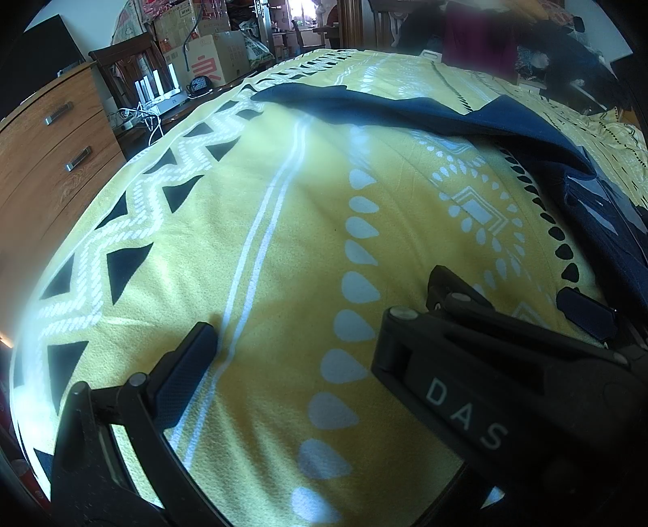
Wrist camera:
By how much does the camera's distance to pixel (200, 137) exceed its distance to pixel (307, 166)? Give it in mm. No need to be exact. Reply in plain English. Something like 57 mm.
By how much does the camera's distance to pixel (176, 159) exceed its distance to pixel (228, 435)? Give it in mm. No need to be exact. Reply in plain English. Something like 124 mm.
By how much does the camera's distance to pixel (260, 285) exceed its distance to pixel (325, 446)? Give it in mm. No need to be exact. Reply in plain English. Something like 40 mm.
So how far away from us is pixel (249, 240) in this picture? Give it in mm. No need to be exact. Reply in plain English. About 122 mm from the camera.
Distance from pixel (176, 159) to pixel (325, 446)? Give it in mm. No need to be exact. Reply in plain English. Around 243 mm.
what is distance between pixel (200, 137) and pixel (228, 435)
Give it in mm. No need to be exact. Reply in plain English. Best guess: 258 mm.
